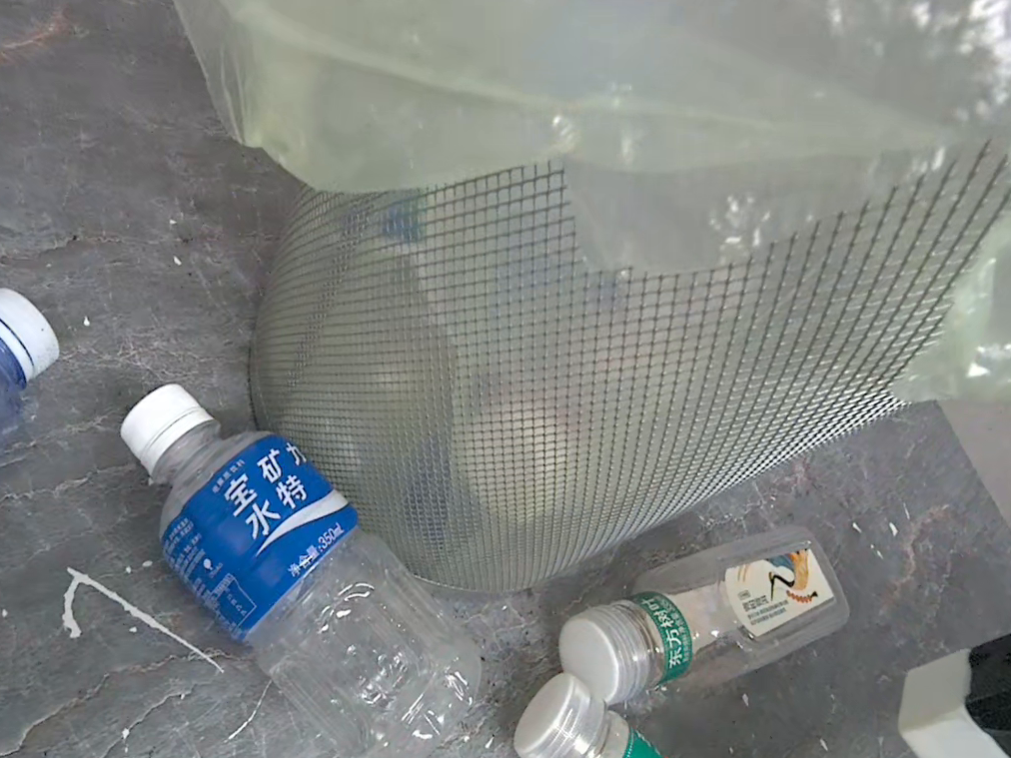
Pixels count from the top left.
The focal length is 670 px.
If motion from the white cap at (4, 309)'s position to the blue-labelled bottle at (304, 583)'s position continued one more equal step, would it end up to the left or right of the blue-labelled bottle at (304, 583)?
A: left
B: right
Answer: B
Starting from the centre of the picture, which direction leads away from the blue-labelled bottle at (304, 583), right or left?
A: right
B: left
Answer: A
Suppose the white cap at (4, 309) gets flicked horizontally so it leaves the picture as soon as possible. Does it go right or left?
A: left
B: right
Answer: A
